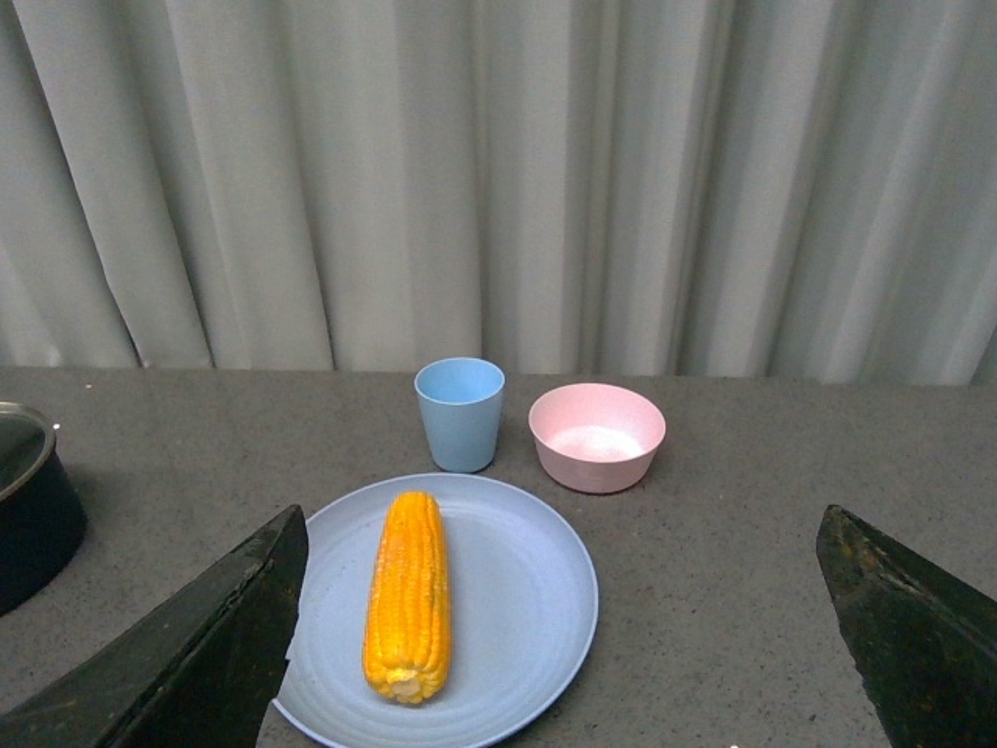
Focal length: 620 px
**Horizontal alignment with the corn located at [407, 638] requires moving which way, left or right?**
Left.

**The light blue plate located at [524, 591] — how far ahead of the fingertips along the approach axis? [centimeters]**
Roughly 22 centimeters.

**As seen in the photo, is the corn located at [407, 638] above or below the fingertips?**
Below.

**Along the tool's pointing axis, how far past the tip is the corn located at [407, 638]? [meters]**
Roughly 0.15 meters.

